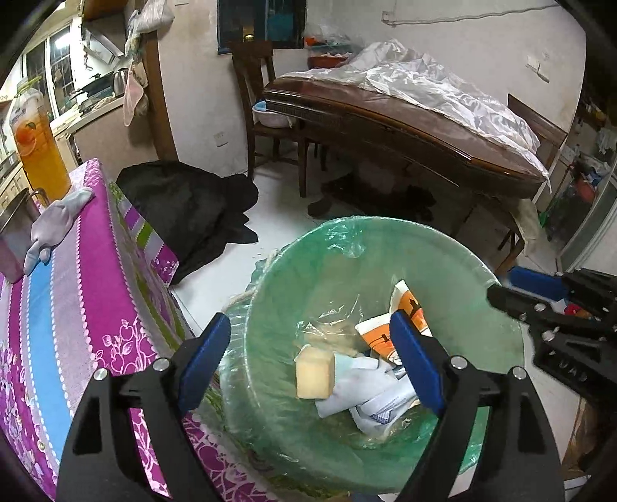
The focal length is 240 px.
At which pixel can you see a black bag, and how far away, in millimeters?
(185, 201), 1049 millimeters

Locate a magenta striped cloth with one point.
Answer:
(77, 301)

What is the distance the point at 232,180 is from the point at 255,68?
2.489ft

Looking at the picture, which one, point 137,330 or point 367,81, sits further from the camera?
point 367,81

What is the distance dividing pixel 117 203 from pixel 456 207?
1.807 meters

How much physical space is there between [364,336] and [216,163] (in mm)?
1513

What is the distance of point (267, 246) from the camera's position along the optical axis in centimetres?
119.0

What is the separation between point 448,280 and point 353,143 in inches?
17.26

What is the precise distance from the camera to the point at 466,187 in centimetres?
39.4

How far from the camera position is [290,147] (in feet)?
5.665

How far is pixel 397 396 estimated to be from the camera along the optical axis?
8.40 inches

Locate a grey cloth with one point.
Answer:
(58, 224)

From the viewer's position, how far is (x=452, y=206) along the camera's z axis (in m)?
1.414

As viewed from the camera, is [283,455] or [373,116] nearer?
[283,455]

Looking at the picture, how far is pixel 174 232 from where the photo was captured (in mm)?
961

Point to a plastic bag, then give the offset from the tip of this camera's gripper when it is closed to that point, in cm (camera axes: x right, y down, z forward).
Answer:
[347, 232], offset (3.6, -5.7, 9.8)

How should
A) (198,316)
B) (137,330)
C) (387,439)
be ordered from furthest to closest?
1. (198,316)
2. (387,439)
3. (137,330)

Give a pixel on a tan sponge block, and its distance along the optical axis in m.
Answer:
(314, 373), 0.210 m

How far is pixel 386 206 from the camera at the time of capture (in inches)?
42.42

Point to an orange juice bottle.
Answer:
[37, 147]

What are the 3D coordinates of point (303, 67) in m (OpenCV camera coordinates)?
(-0.054, -1.437, 1.397)

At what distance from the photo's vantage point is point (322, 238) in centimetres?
21.9

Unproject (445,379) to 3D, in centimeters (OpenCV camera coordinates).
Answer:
(4.5, 4.2, 6.2)
